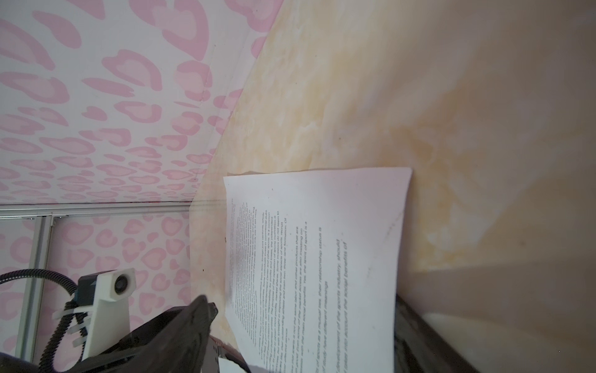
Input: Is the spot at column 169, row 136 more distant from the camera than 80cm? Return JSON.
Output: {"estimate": false}
